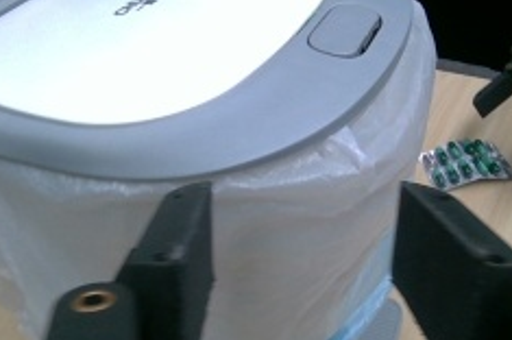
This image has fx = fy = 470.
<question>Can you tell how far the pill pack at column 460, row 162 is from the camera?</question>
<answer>about 46.1 centimetres</answer>
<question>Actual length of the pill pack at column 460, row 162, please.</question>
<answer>about 7.7 centimetres</answer>
